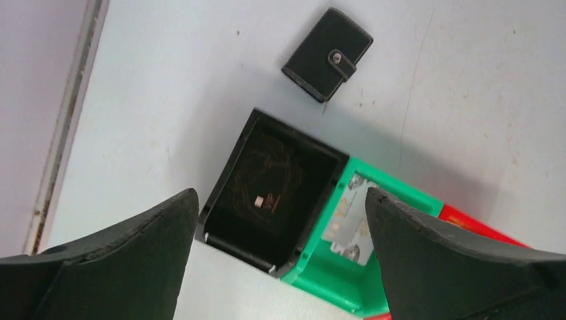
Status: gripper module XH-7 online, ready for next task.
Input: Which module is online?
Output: XH-7
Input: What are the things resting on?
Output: A pale, flat surface.
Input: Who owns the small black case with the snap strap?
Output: Can't tell from the photo.
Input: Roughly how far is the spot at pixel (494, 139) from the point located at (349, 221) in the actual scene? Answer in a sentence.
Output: That's roughly 240mm.
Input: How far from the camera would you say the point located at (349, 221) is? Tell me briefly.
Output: About 387mm from the camera.
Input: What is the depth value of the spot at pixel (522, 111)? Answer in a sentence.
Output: The spot at pixel (522, 111) sits about 405mm away.
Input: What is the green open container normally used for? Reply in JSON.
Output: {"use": "holding or storing small items"}
